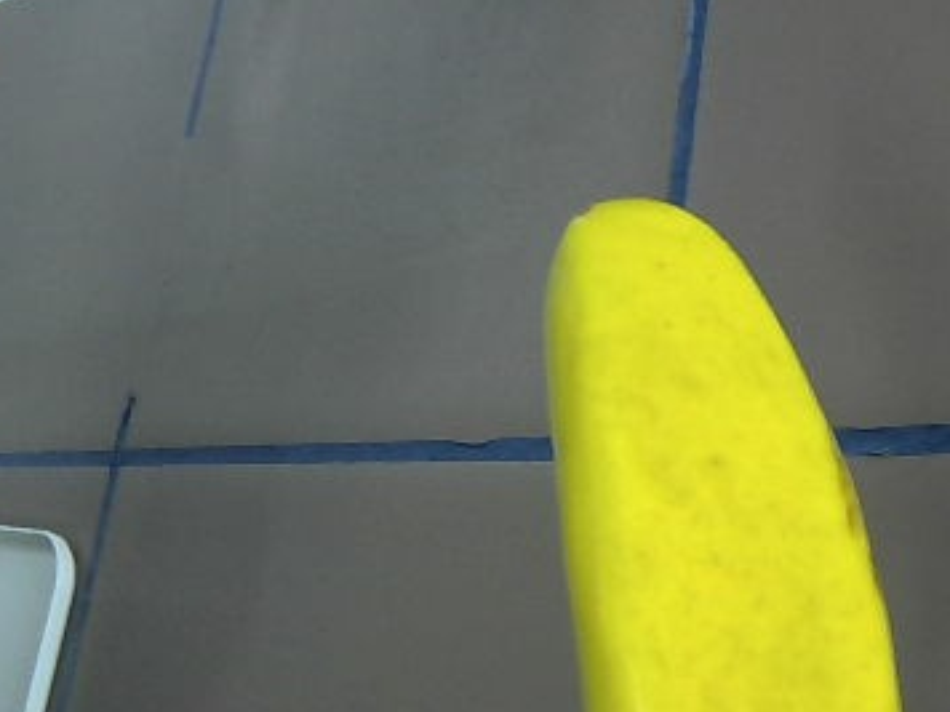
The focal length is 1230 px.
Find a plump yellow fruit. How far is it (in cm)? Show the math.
Position in the image: (732, 625)
Endpoints: (580, 641), (886, 621)
Size in pixels = sqrt((886 - 580)^2 + (641 - 621)^2) = 307 px
True size ≈ 3.2 cm
Depth = focal length * true size / size in pixels = 1230 * 3.2 / 307 = 12.8 cm
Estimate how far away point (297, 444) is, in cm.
62.4
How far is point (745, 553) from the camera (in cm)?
12.8
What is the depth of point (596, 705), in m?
0.12
